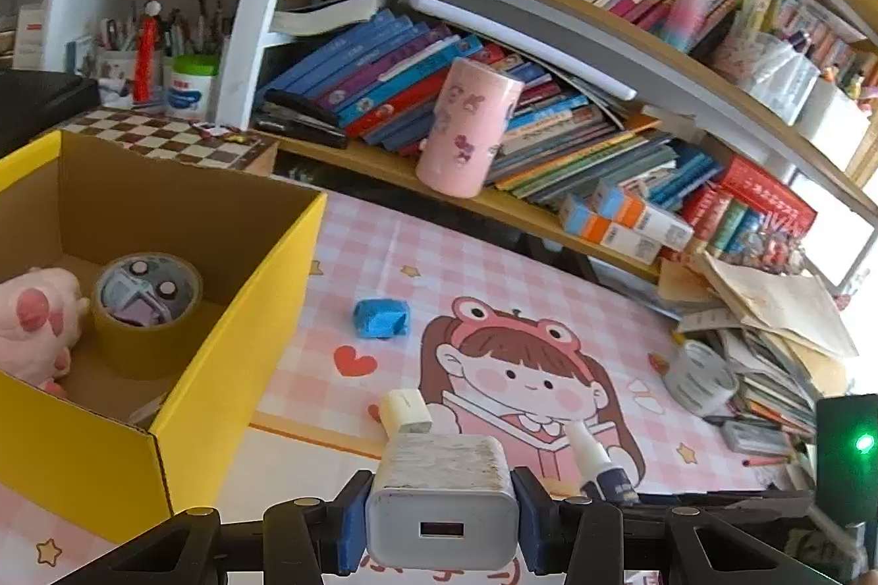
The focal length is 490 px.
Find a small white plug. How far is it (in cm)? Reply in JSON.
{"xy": [406, 412], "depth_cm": 30.8}
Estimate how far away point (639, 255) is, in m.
0.639
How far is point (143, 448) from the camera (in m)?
0.136
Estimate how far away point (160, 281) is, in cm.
29.0
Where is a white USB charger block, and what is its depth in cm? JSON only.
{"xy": [443, 502], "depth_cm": 11.8}
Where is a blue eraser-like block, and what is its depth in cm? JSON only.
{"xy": [381, 318], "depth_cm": 37.8}
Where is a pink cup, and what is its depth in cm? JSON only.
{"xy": [468, 127], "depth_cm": 51.5}
